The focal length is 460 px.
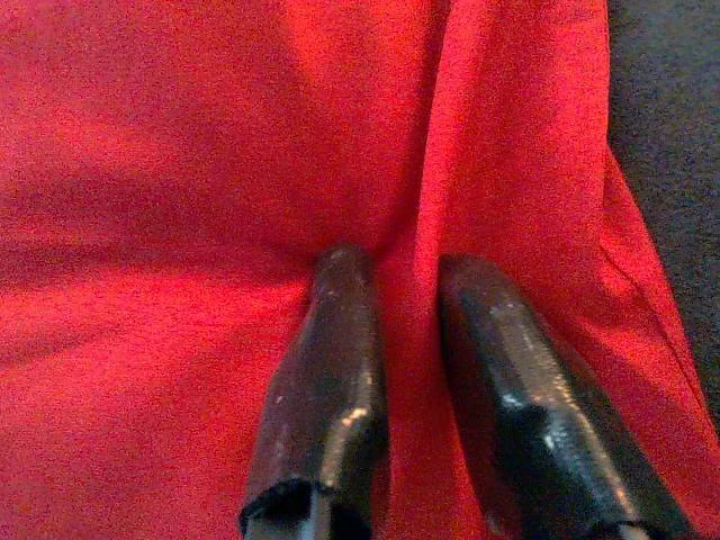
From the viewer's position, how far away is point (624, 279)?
9.4 cm

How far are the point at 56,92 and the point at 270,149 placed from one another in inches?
1.57

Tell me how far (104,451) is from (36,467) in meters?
0.012

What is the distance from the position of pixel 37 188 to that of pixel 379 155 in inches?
2.63

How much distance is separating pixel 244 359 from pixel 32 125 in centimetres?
5.9

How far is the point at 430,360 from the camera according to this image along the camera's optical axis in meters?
0.082

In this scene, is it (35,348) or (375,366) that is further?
(35,348)

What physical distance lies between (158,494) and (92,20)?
0.085 metres

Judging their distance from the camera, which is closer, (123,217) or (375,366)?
(375,366)

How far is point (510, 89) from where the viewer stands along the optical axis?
0.311 feet

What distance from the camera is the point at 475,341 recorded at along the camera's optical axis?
0.220ft

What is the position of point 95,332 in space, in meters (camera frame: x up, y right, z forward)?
(-0.012, -0.053, 0.088)

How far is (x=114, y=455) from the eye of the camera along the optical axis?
0.261 ft

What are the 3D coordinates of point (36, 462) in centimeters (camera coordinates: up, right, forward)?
(-3.4, -5.8, 7.9)

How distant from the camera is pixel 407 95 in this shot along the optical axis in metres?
0.093

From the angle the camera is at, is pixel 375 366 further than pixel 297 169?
No

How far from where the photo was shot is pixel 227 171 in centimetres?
8.8

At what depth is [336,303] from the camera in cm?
7.2

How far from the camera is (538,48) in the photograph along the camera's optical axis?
0.309 ft

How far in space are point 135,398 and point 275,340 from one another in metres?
0.027

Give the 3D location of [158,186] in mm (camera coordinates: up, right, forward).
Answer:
(16, -39, 86)
